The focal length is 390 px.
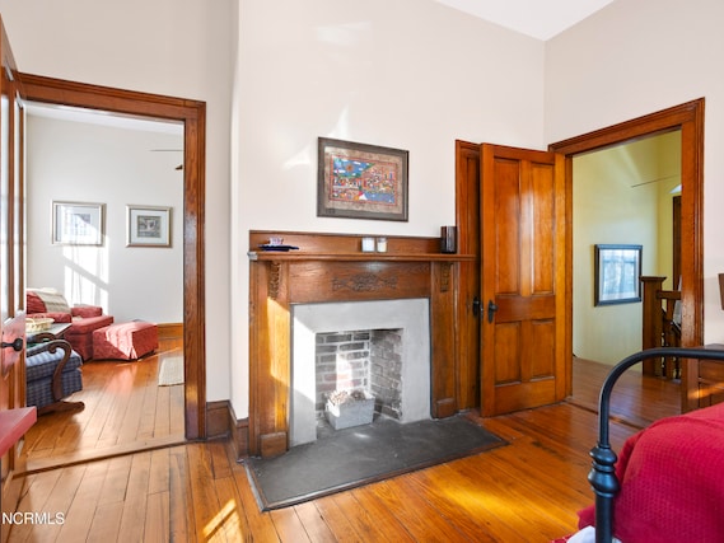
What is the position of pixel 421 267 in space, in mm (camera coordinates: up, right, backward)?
(30, 467, -3037)

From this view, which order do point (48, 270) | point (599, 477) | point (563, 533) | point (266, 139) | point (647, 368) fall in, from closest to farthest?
point (599, 477)
point (563, 533)
point (266, 139)
point (647, 368)
point (48, 270)

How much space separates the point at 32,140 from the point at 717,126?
24.6 feet

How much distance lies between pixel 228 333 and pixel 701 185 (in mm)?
3422

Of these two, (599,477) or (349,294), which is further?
(349,294)

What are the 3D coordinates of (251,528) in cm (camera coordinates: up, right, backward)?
(-122, -52, -183)

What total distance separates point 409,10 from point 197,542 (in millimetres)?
3733

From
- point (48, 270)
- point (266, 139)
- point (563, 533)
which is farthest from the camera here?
point (48, 270)

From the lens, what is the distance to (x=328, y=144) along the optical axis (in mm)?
2748

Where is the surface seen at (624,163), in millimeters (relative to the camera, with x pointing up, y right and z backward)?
(1481, 3586, -5336)

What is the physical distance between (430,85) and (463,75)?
0.37 meters

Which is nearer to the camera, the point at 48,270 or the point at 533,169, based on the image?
the point at 533,169

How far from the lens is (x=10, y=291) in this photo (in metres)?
1.92

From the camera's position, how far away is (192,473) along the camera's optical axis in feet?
7.56

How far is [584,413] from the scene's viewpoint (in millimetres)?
3241

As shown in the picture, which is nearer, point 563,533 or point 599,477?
point 599,477

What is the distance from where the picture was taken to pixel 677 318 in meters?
4.24

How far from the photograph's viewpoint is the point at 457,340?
3.21 metres

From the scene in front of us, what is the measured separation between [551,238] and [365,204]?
1.76 metres

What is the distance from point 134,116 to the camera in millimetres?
2631

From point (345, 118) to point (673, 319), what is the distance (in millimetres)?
4109

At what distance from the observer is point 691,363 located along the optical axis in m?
2.50

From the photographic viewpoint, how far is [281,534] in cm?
179
